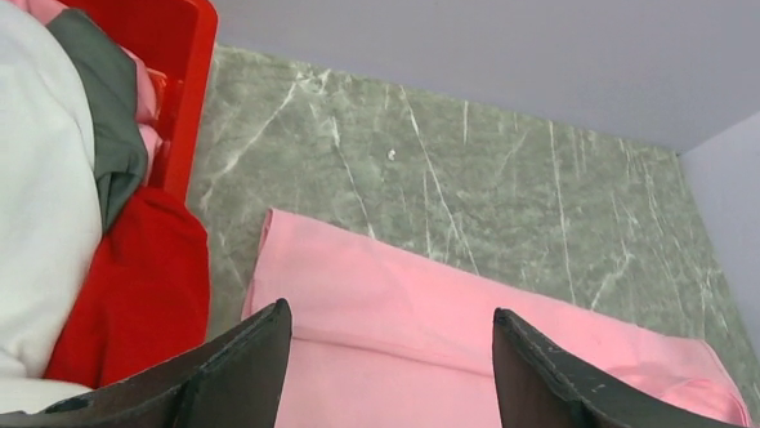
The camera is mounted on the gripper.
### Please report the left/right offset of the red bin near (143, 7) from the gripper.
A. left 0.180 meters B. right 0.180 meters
A

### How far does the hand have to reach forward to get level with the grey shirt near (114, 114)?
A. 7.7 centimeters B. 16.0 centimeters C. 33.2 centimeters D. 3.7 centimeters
B

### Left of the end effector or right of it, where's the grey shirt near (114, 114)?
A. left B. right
A

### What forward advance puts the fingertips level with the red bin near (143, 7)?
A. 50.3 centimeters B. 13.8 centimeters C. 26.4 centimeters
C

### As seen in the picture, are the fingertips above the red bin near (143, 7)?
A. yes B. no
B

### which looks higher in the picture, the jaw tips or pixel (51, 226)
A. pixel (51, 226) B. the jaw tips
A

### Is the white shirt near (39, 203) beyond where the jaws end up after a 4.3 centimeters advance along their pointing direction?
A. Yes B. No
A

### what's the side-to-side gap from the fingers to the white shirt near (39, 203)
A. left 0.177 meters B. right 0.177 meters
A

